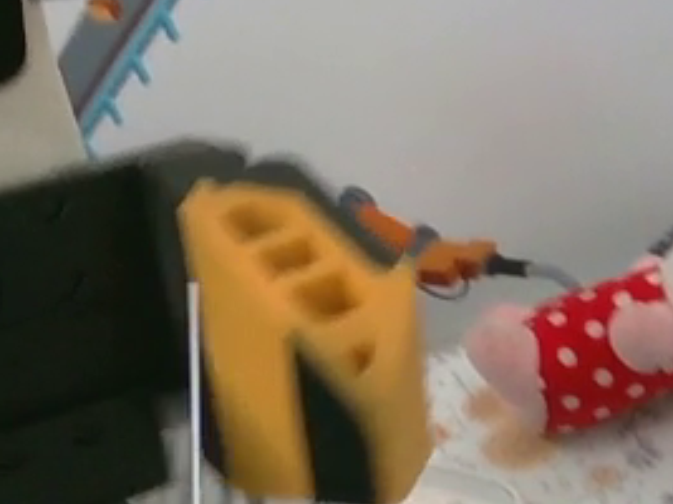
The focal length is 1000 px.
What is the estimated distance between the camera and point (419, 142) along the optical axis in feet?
2.150

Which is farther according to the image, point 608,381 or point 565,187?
point 565,187

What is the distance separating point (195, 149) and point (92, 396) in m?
0.053

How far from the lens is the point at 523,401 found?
0.505 metres

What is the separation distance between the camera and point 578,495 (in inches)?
19.53

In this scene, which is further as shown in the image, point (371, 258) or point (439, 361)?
point (439, 361)

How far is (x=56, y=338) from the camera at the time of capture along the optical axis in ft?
0.608

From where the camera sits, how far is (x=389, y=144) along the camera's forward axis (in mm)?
656

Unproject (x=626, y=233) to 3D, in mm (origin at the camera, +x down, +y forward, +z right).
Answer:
(-10, 691, 188)

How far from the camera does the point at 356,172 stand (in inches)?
26.22

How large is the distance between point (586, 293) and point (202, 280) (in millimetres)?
377

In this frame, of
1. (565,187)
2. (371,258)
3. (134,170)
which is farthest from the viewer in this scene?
(565,187)

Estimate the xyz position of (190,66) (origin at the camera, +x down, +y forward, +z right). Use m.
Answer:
(-0.115, 0.627, -0.092)

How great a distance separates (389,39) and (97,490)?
471 millimetres

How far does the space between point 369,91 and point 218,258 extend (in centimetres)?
48.7

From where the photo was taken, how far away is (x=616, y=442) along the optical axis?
1.697 ft

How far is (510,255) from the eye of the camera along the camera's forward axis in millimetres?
698

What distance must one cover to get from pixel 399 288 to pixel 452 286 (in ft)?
1.832

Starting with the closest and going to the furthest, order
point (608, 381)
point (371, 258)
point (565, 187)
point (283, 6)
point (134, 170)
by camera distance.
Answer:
1. point (371, 258)
2. point (134, 170)
3. point (608, 381)
4. point (283, 6)
5. point (565, 187)

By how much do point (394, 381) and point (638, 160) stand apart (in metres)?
0.563

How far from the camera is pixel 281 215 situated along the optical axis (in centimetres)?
17.2

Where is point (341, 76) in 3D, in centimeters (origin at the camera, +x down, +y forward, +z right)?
(-10.7, 63.3, 0.1)
